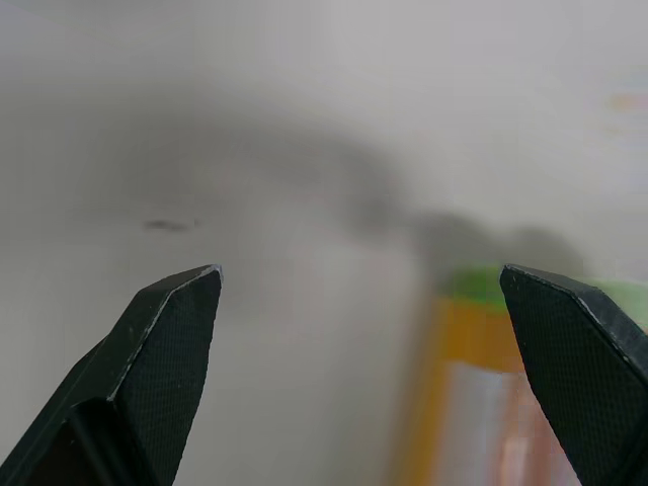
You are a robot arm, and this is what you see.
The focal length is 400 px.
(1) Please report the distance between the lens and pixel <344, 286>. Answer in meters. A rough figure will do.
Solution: ~0.13 meters.
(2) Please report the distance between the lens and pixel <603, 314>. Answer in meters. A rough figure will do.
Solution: ~0.07 meters.
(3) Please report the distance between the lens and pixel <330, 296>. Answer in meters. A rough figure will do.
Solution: ~0.13 meters.
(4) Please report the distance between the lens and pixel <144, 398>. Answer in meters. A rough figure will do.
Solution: ~0.06 meters.
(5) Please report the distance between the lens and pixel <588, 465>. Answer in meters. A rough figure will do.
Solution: ~0.07 meters.
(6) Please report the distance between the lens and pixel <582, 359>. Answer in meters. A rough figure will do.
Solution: ~0.07 meters.
